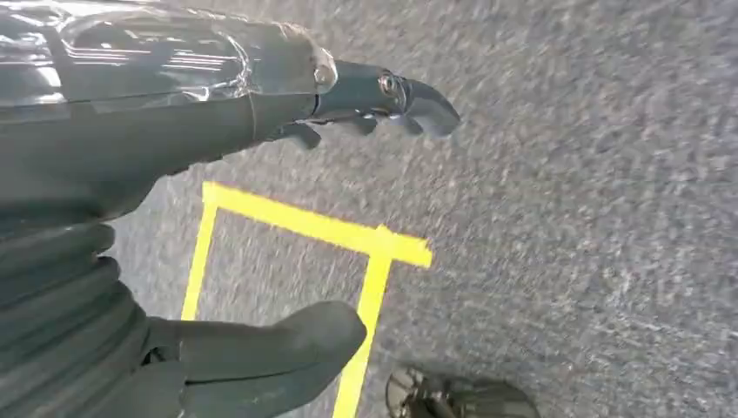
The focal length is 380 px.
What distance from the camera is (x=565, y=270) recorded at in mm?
425

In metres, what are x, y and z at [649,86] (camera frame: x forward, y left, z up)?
(0.385, -0.282, 0.134)

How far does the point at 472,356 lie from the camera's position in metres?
0.475

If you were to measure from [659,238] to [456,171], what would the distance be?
0.229 meters

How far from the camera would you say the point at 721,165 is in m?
0.359

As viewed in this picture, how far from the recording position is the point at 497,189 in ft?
1.513

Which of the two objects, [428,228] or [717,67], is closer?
[717,67]

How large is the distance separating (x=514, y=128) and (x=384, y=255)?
0.784 ft

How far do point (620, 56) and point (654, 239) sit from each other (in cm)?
19.7

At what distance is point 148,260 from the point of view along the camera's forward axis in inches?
31.73

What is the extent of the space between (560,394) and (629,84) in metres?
0.349

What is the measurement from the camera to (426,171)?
19.90 inches

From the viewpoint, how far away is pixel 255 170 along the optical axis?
2.155 feet

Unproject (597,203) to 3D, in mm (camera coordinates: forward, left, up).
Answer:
(409, -241, 14)

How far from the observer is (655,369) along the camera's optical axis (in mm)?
383

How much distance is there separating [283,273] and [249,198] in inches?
5.83

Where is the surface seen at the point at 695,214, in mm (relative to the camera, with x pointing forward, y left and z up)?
(368, -315, 1)

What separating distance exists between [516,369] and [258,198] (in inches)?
18.79

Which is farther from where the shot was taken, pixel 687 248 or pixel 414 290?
pixel 414 290

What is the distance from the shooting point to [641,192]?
0.390 metres
